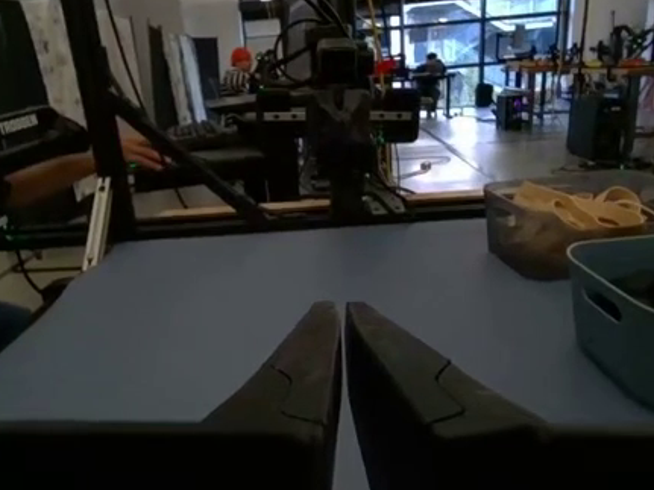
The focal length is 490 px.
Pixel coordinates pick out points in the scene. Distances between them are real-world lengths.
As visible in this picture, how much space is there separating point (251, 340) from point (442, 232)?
0.353 m

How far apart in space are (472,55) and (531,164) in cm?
181.0

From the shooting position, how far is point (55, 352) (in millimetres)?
459

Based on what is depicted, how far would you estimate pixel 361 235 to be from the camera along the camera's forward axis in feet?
2.361

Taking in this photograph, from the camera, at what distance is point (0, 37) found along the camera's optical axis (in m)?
2.796

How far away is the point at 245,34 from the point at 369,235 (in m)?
4.484

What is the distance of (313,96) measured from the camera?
54.6 centimetres

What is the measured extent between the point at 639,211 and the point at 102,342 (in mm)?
585

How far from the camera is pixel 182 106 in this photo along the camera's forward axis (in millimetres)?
4697

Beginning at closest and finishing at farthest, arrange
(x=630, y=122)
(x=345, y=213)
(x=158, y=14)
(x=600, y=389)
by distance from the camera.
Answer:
(x=600, y=389) → (x=345, y=213) → (x=630, y=122) → (x=158, y=14)

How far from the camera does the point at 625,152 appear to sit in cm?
388.2

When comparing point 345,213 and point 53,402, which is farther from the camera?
point 345,213

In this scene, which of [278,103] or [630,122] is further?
[630,122]

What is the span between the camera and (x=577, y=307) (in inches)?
16.09

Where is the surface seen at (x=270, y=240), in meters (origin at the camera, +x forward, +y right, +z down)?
(0.724, -0.083, -0.007)

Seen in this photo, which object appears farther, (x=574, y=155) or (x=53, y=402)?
(x=574, y=155)

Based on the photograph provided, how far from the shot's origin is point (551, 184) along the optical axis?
65.1cm

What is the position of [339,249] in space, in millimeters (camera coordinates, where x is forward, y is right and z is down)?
(672, 15, 6)

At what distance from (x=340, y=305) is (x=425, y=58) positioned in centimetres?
480.7

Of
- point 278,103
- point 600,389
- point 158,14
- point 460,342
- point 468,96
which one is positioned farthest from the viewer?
point 468,96

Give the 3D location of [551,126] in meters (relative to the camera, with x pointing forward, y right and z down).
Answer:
(4.877, 2.162, -1.145)

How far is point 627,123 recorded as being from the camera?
384.3cm

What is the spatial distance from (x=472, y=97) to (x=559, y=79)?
80.0 cm
